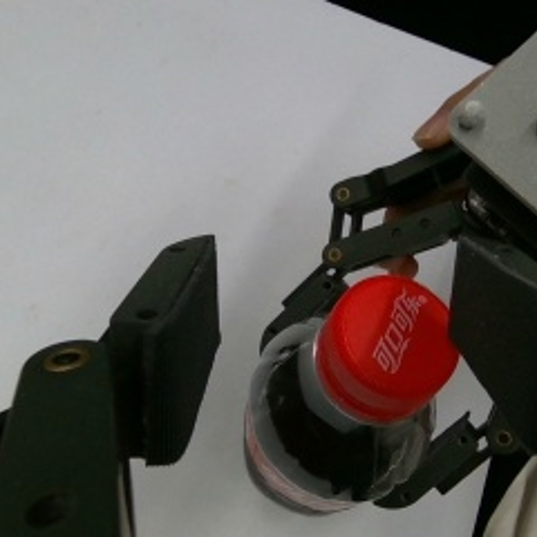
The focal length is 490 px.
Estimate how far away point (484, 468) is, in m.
0.28
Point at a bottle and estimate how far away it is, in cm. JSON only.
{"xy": [354, 370], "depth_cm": 11.6}
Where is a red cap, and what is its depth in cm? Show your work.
Position in the image: (388, 354)
Opposite edges: (333, 401), (436, 298)
Size in pixels = √((436 − 333)² + (401 − 298)²) = 146 px
Actual size ≈ 3.8 cm
Distance from the camera = focal length × actual size / size in pixels = 490 × 3.8 / 146 = 12.8 cm
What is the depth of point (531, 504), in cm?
26.9
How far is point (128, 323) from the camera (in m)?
0.07
